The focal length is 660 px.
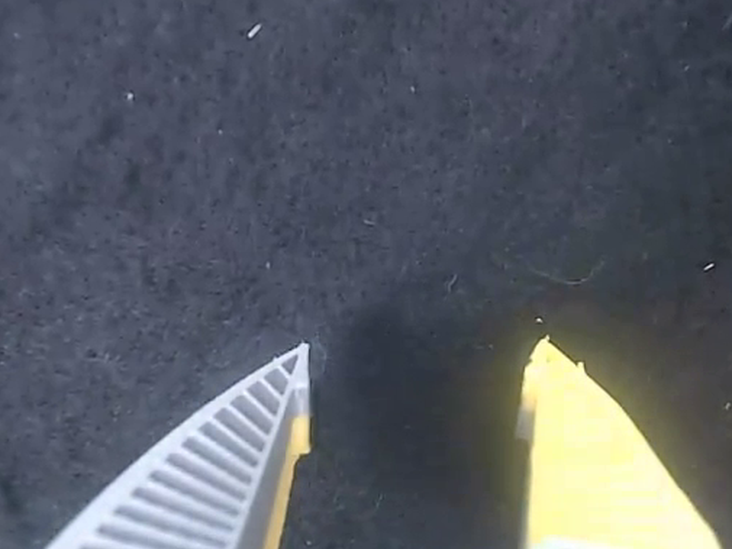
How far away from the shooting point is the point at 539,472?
3.71 inches

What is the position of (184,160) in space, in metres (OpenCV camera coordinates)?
(-0.035, -0.022, 0.128)

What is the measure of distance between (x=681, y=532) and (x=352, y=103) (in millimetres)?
88

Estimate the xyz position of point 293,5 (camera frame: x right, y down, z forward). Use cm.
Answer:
(-1.3, -4.9, 12.1)

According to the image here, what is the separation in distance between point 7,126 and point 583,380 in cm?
11.7

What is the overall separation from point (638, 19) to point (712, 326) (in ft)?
0.204

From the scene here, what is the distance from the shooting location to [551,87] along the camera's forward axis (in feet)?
0.403

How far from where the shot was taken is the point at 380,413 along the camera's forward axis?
139 mm

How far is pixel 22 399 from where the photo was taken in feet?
0.464

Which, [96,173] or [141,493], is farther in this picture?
[96,173]

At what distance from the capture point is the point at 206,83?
125 mm

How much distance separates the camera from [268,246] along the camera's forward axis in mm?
132

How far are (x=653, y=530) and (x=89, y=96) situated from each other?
11.9 centimetres

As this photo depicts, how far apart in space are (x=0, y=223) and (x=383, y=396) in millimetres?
84

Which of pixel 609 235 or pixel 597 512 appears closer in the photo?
pixel 597 512

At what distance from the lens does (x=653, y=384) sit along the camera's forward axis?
13.6 centimetres

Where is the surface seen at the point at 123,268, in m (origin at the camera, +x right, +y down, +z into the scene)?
(-0.048, -0.001, 0.134)

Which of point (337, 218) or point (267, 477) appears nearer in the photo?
point (267, 477)

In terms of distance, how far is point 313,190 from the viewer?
0.129 meters

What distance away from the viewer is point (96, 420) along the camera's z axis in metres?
0.142
